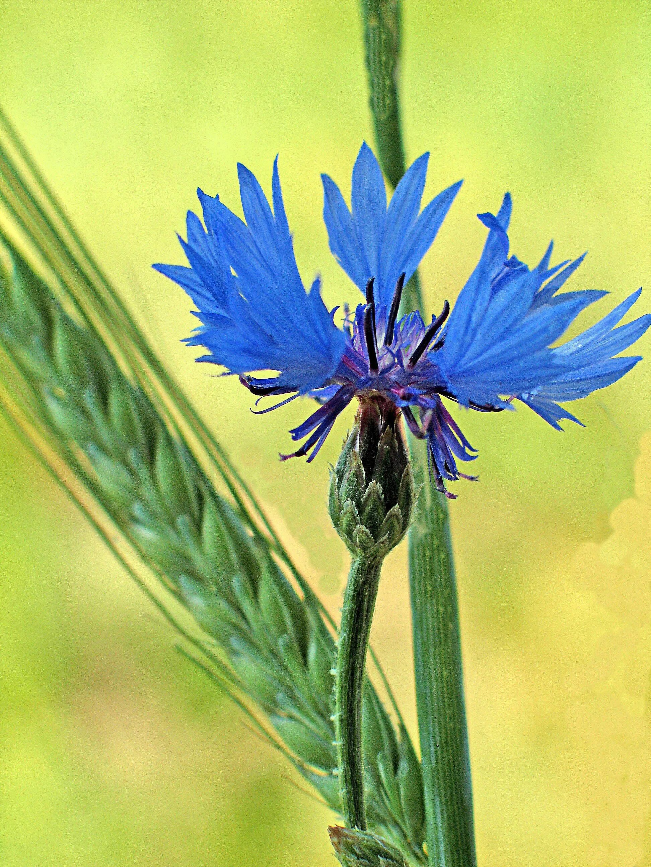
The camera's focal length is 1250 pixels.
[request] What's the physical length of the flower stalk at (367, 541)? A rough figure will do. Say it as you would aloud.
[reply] four centimetres
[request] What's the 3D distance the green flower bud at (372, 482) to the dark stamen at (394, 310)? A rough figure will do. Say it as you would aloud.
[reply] two centimetres
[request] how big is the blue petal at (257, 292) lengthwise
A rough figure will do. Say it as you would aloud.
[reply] two centimetres
